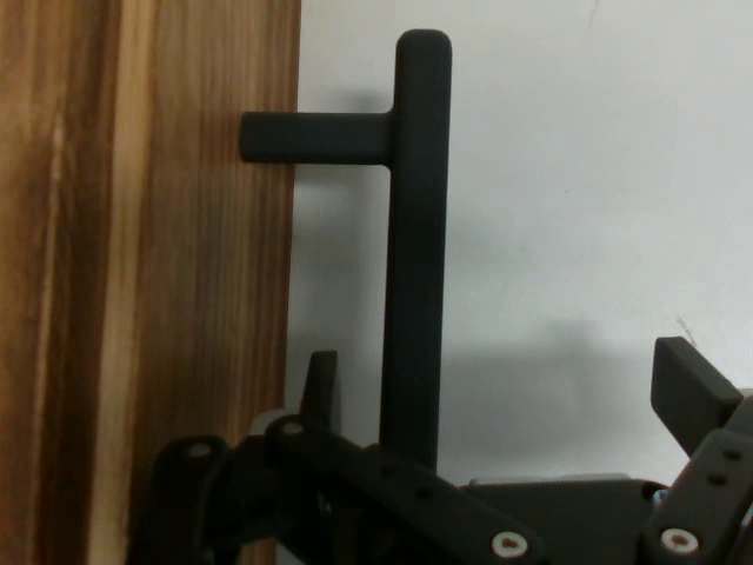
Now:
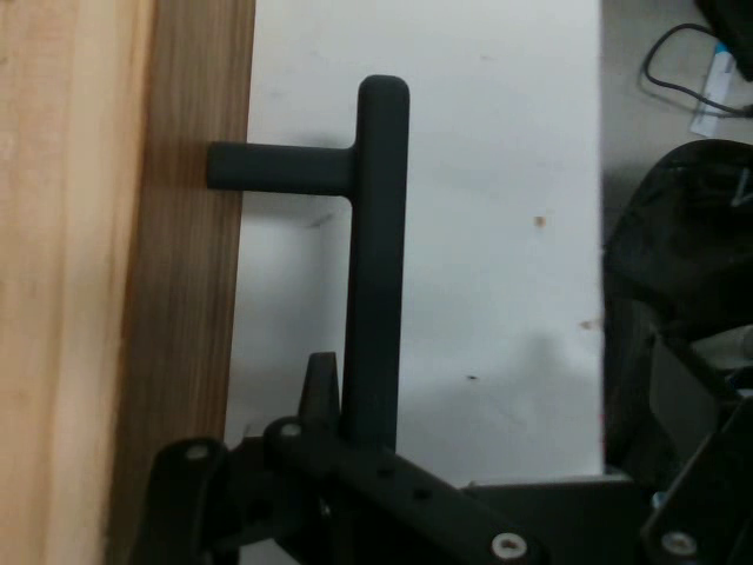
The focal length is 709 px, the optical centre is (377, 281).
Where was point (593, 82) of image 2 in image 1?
out of view
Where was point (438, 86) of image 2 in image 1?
out of view
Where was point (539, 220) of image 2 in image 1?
out of view
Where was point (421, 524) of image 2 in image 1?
on the gripper
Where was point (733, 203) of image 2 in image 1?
out of view
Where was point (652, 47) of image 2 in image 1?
out of view
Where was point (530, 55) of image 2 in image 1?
out of view
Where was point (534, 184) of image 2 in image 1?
out of view
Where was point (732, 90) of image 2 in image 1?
out of view
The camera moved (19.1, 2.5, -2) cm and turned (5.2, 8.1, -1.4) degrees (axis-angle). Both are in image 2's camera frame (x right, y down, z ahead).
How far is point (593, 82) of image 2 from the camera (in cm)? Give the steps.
In image 1: out of view, so can't triangulate
Estimated depth ≈ 26.4 cm
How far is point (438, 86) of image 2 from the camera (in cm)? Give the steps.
In image 1: out of view, so can't triangulate
Estimated depth ≈ 26.5 cm
